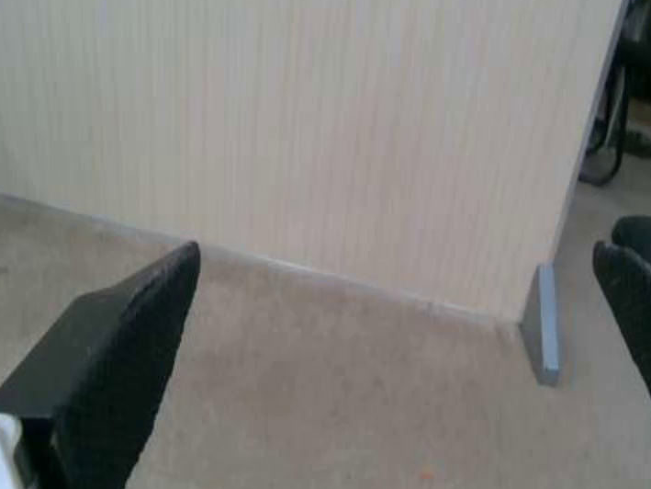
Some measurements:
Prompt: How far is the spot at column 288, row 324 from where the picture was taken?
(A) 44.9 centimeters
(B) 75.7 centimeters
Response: B

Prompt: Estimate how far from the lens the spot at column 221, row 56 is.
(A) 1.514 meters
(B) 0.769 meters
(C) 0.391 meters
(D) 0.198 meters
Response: B

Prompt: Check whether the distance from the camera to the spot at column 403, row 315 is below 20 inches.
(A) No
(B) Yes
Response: A

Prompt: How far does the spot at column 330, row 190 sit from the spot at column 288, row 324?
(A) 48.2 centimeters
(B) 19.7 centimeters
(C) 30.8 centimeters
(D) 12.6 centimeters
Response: B

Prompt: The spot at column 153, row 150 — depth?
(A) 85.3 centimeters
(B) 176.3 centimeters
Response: A

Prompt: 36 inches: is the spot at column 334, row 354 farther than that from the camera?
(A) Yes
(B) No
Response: B

